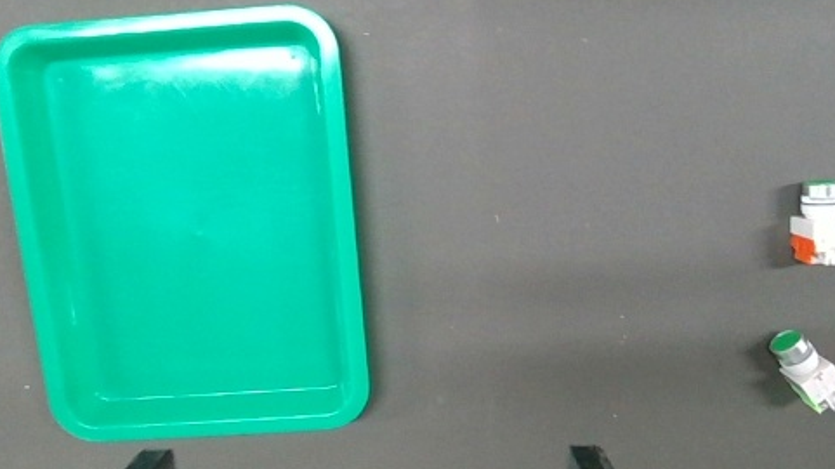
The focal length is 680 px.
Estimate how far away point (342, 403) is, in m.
0.547
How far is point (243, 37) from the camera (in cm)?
51.4
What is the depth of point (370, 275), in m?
0.553
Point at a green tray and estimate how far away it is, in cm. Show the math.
Pixel: (177, 157)
Edge pixels: (161, 16), (198, 434)
Span in pixels = sqrt((198 - 161)^2 + (434 - 16)^2) = 420 px
Physical span: about 33.2 cm
Distance = focal length * physical span / span in pixels = 680 * 33.2 / 420 = 53.8 cm
